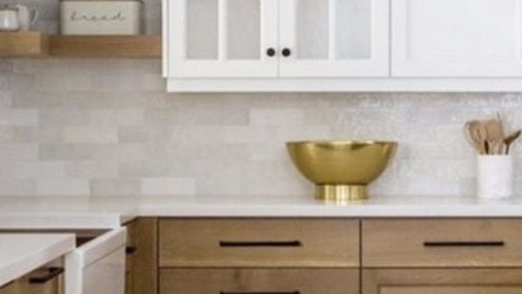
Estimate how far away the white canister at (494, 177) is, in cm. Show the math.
Opposite edges: (494, 154), (494, 200)
Physical size ≈ 15.3 cm
Apparent size = 200 − 154 = 46 px
Focal length ≈ 1210 px
Depth = focal length × physical size / apparent size = 1210 × 15.3 / 46 = 402.5 cm
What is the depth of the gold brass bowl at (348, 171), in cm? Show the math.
Opposite edges: (286, 148), (397, 147)
Physical size ≈ 36.8 cm
Apparent size = √((397 − 286)² + (148 − 147)²) = 111 px
Depth = focal length × physical size / apparent size = 1210 × 36.8 / 111 = 401.2 cm
